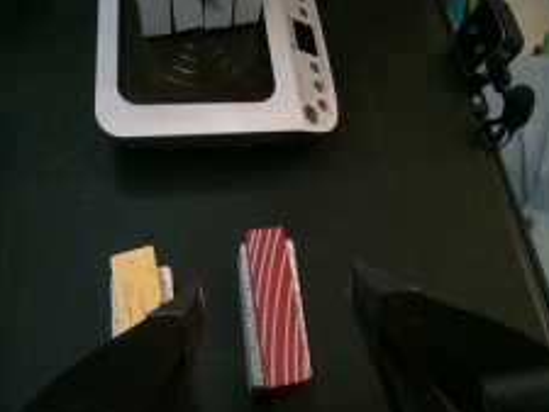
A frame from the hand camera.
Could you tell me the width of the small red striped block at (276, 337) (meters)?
0.034 meters.
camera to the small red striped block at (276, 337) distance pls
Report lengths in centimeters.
22.2 centimeters.
